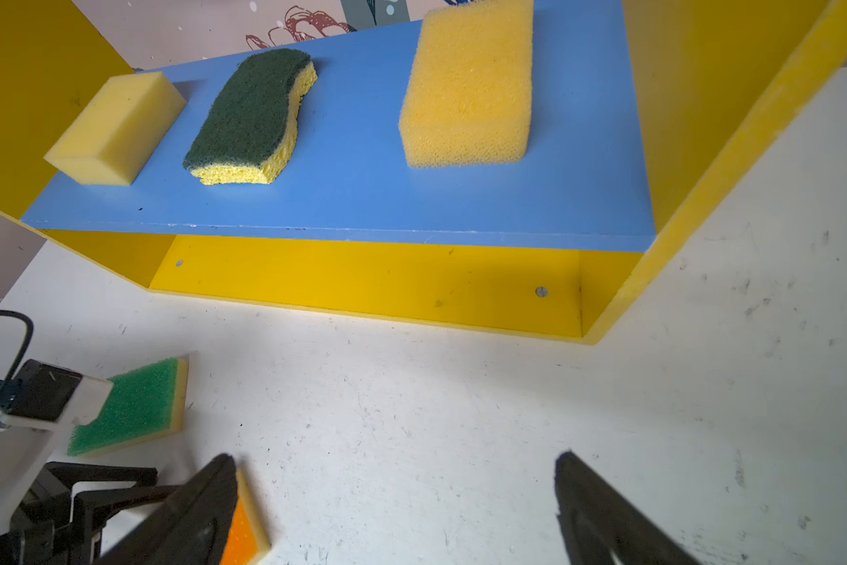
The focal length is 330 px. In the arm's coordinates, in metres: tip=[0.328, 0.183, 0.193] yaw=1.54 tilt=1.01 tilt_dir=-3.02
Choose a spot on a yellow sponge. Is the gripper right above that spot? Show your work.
Yellow sponge: at (466, 113)
Spot straight below the gripper: (450, 476)
Offset right in the picture ≈ 0.038 m
Offset up in the picture ≈ 0.153 m
Picture right, in the arm's axes = (cos(yaw), sin(yaw)) = (cos(1.54), sin(1.54)) = (0.031, 1.000)
Picture up, in the arm's axes = (-sin(yaw), cos(yaw)) = (-1.000, 0.031)
Move = offset right × picture right + offset up × picture up = 0.038 × (0.031, 1.000) + 0.153 × (-1.000, 0.031) = (-0.152, 0.043) m
Goal = tip + move = (0.328, 0.183) + (-0.152, 0.043) = (0.176, 0.226) m
Distance to move = √((-0.152)² + 0.043²) = 0.158 m
Lined up (within 0.02 m)? 0.158 ≥ 0.02, so no
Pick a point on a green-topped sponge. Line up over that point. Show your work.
Green-topped sponge: at (143, 409)
Spot straight below the gripper: (450, 476)
Offset right in the picture ≈ -0.295 m
Offset up in the picture ≈ 0.057 m
Picture right, in the arm's axes = (cos(yaw), sin(yaw)) = (cos(1.54), sin(1.54)) = (0.031, 1.000)
Picture up, in the arm's axes = (-sin(yaw), cos(yaw)) = (-1.000, 0.031)
Move = offset right × picture right + offset up × picture up = -0.295 × (0.031, 1.000) + 0.057 × (-1.000, 0.031) = (-0.066, -0.293) m
Goal = tip + move = (0.328, 0.183) + (-0.066, -0.293) = (0.262, -0.110) m
Distance to move = √((-0.066)² + (-0.293)²) = 0.300 m
Lined up to begin with (within 0.02 m)? 0.300 ≥ 0.02, so no
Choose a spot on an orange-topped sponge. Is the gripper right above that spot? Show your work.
Orange-topped sponge: at (248, 544)
Spot straight below the gripper: (450, 476)
Offset right in the picture ≈ -0.156 m
Offset up in the picture ≈ -0.041 m
Picture right, in the arm's axes = (cos(yaw), sin(yaw)) = (cos(1.54), sin(1.54)) = (0.031, 1.000)
Picture up, in the arm's axes = (-sin(yaw), cos(yaw)) = (-1.000, 0.031)
Move = offset right × picture right + offset up × picture up = -0.156 × (0.031, 1.000) + (-0.041) × (-1.000, 0.031) = (0.036, -0.157) m
Goal = tip + move = (0.328, 0.183) + (0.036, -0.157) = (0.364, 0.026) m
Distance to move = √(0.036² + (-0.157)²) = 0.161 m
Lined up (within 0.02 m)? 0.161 ≥ 0.02, so no
